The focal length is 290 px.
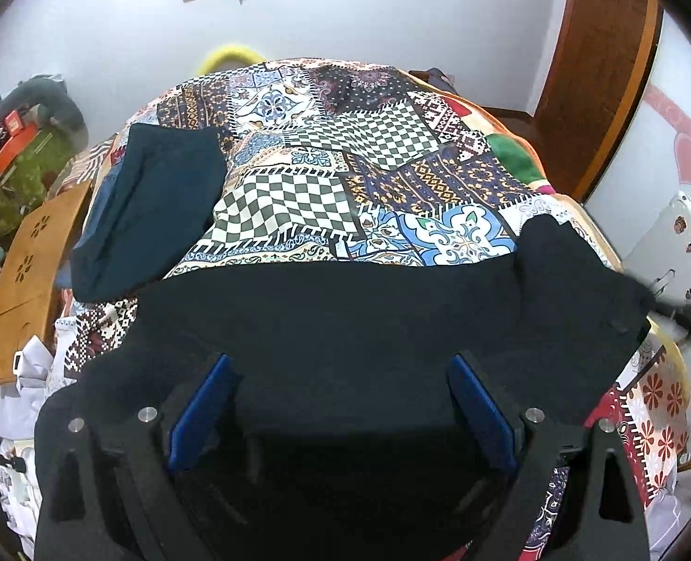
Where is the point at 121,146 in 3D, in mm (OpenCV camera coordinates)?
(-473, -283, 420)

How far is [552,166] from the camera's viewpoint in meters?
1.375

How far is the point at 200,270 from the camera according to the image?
205 millimetres

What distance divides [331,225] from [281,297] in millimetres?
123

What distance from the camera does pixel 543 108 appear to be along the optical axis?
4.881ft

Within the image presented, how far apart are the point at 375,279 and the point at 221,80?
670 mm

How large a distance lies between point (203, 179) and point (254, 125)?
204mm

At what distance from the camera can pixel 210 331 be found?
0.556 feet

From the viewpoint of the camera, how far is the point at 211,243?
10.05 inches

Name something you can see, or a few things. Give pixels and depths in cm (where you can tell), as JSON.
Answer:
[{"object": "wooden board", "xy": [32, 266]}, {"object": "wooden door", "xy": [602, 84]}, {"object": "patchwork bedspread", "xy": [340, 163], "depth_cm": 34.7}, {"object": "folded dark teal garment", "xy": [154, 205], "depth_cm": 34.6}]

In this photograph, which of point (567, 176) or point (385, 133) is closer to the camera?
point (385, 133)

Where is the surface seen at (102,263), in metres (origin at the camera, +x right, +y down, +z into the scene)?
(-0.335, -0.023, 0.291)

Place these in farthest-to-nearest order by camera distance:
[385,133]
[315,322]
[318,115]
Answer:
[318,115], [385,133], [315,322]

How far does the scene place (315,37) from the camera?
1.025 meters

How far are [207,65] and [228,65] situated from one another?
0.348ft

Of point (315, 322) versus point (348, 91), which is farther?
point (348, 91)

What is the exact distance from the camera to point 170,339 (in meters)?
0.164

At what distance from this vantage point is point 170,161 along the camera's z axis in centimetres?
38.3
